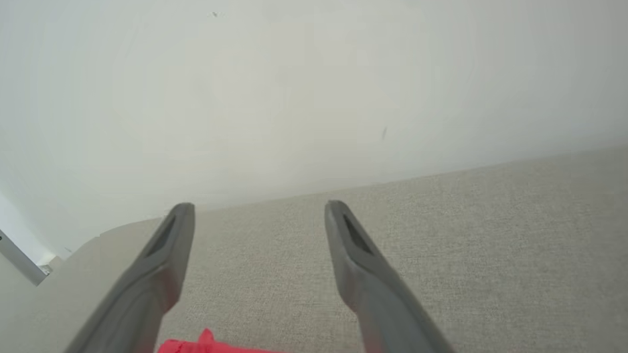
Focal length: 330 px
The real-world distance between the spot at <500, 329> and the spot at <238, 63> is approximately 491 mm.
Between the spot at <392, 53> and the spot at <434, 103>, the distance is 94 mm.
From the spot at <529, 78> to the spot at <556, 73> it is 29 mm.
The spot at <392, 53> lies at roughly 482 mm from the camera.
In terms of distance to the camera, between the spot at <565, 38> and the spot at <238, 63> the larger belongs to the spot at <238, 63>.
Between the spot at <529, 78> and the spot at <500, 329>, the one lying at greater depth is the spot at <529, 78>.
